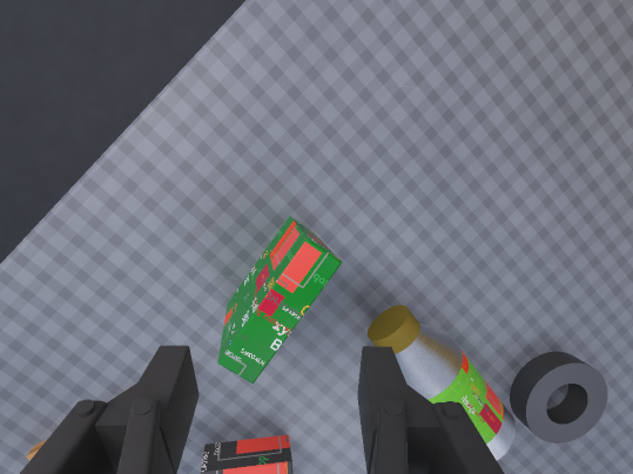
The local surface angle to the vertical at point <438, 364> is 58°.
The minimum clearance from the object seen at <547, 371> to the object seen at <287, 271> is 0.185m.
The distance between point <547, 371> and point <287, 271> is 0.219m.
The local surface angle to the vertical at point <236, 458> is 0°.
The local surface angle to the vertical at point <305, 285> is 90°.
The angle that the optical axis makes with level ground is 77°.
